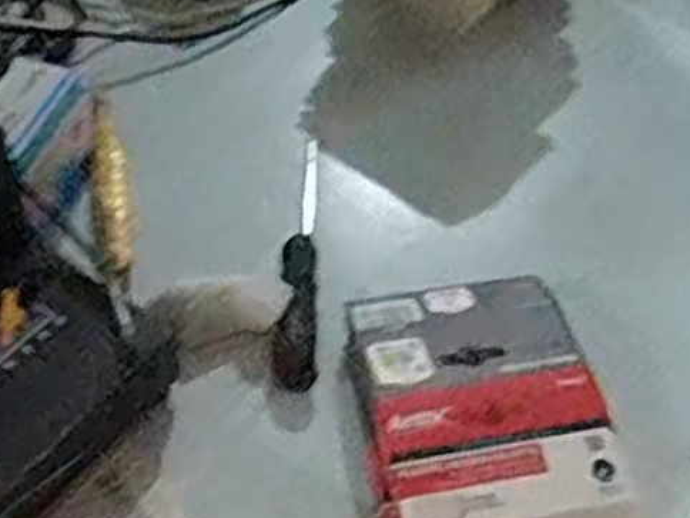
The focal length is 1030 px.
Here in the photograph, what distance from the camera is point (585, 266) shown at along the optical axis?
0.549 meters

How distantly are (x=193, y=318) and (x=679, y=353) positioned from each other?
9.65 inches

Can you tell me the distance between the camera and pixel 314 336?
1.664 ft

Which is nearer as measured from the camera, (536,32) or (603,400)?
(603,400)

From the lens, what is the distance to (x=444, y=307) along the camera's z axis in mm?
499

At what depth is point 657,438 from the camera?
0.487 meters

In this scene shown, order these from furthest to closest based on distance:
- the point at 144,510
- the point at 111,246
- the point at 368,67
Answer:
the point at 368,67 > the point at 111,246 > the point at 144,510

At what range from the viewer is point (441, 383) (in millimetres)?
464

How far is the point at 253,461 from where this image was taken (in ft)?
1.564

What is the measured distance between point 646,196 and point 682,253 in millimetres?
46

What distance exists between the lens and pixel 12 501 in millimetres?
438

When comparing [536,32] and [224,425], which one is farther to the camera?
[536,32]

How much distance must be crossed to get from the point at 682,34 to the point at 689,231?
17.6cm

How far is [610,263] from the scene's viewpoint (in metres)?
0.554

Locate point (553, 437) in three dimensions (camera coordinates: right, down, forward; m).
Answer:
(0.092, 0.079, 0.451)

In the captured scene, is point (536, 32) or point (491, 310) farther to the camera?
point (536, 32)

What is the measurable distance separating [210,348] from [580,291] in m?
0.193

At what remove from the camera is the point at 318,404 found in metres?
0.491

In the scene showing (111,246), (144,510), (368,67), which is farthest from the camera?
(368,67)

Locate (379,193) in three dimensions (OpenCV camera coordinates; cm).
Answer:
(2.0, -3.7, 59.0)

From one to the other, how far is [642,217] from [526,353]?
0.486ft

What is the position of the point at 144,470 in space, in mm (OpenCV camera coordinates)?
(-91, 97, 467)

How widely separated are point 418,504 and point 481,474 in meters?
0.032
